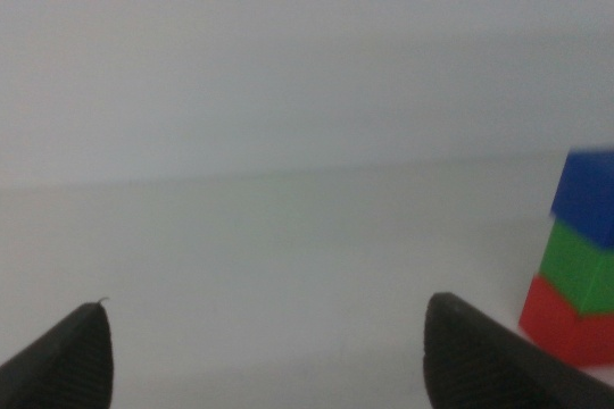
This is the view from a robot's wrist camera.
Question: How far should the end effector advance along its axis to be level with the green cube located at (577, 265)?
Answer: Looks like 18.9 cm.

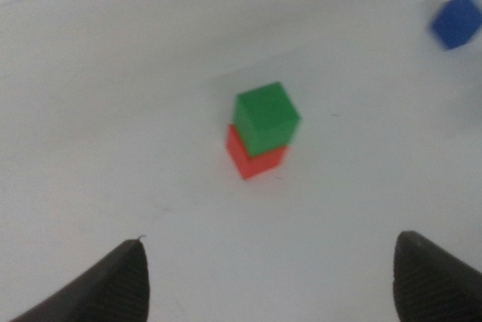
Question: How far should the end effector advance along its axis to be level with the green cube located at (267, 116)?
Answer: Looks like 27.6 cm.

